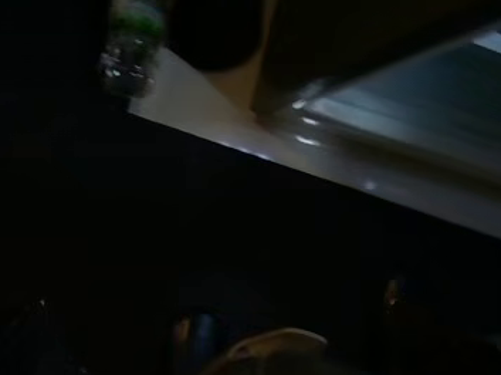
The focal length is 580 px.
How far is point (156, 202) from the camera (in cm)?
60.3
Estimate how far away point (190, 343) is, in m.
0.614
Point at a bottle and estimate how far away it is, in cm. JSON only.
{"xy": [136, 37], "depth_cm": 51.2}
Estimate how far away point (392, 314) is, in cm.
10.3
